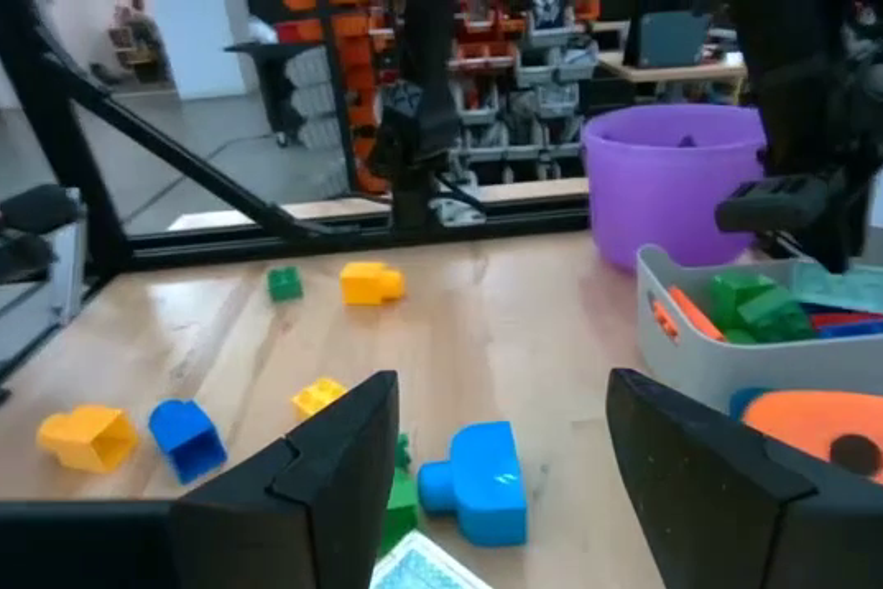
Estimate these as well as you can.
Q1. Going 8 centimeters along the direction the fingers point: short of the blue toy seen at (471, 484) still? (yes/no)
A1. yes

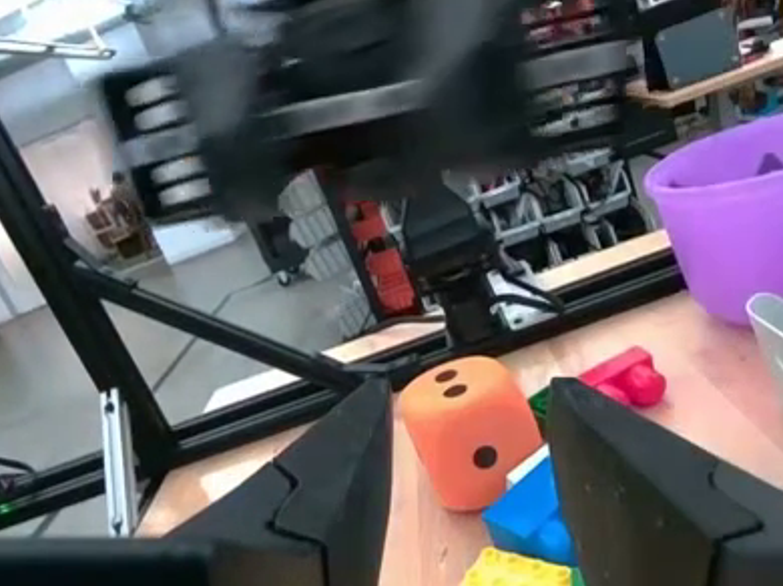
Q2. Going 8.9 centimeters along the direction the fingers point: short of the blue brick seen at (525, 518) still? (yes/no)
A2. yes

